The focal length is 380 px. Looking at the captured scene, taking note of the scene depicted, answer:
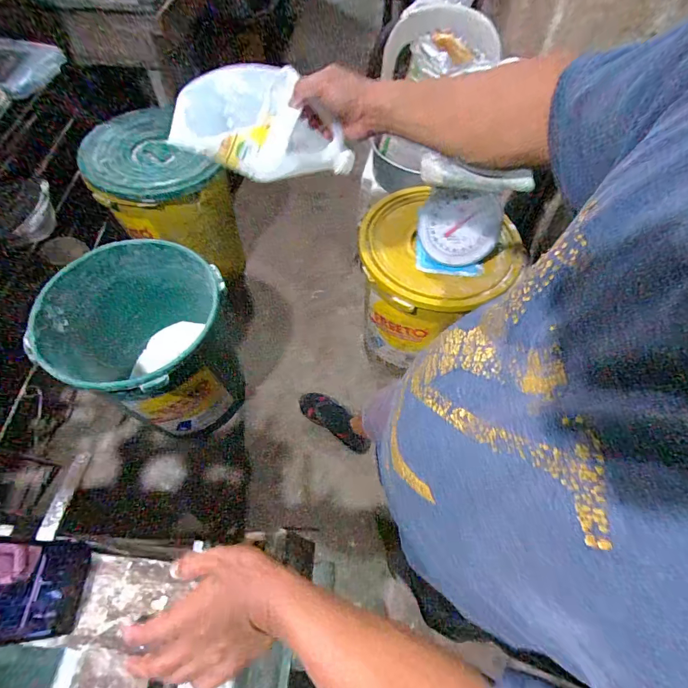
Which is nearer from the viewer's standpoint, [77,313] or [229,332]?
[77,313]

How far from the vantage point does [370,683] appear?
271 mm

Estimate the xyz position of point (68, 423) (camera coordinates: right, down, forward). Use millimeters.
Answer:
(-932, 268, 1274)

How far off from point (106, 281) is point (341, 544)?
3.412 ft

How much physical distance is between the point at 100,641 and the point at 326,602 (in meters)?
0.240

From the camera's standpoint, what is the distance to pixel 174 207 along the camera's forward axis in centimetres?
124.6

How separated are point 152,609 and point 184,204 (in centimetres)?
118.0

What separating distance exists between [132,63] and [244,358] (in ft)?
3.181

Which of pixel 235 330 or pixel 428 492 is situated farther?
pixel 235 330

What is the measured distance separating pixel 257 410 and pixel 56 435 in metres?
0.654

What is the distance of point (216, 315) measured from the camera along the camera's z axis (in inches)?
41.43

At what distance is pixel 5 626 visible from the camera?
0.321 m

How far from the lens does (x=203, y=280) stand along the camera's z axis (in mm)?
1164

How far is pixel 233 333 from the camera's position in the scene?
1.432 m

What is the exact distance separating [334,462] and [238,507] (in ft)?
1.135

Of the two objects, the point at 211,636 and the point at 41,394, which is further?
the point at 41,394

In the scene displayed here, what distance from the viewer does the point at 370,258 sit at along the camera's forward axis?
1041 mm

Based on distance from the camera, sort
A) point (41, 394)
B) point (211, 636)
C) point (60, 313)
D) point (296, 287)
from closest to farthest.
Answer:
point (211, 636)
point (60, 313)
point (41, 394)
point (296, 287)

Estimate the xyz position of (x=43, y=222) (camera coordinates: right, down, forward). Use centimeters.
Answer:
(-93.3, -37.6, 116.9)

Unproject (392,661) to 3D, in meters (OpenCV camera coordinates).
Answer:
(0.036, 0.238, 0.282)

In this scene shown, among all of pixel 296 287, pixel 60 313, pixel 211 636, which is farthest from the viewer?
pixel 296 287

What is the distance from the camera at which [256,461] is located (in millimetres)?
1310

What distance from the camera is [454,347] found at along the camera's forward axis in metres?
0.326
